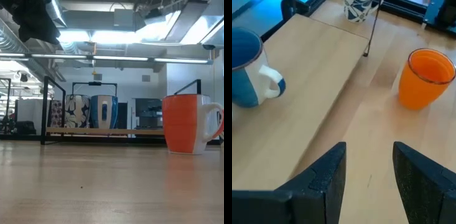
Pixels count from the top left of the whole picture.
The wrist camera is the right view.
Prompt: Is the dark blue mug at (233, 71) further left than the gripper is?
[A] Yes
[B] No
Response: [A] Yes

